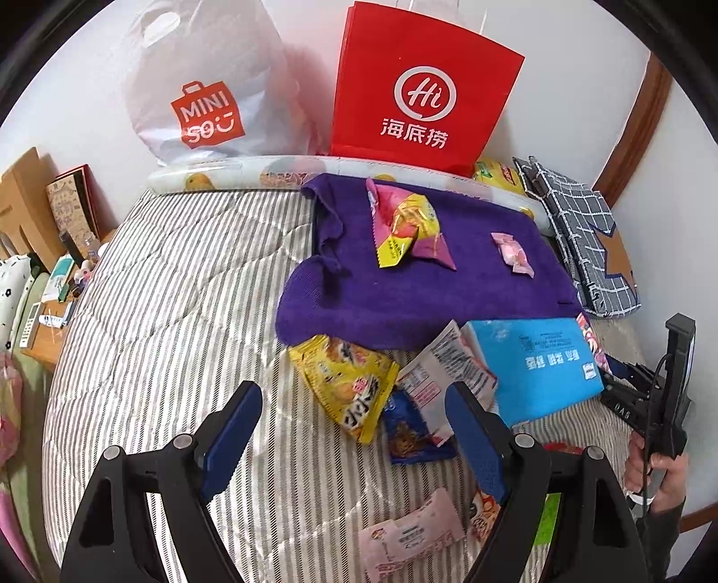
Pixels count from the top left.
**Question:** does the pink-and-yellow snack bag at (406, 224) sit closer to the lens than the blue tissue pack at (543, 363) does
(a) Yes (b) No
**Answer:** (b) No

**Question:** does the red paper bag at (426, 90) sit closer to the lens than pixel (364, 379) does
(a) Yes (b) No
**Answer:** (b) No

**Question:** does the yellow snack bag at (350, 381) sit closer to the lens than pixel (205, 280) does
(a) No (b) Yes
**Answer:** (b) Yes

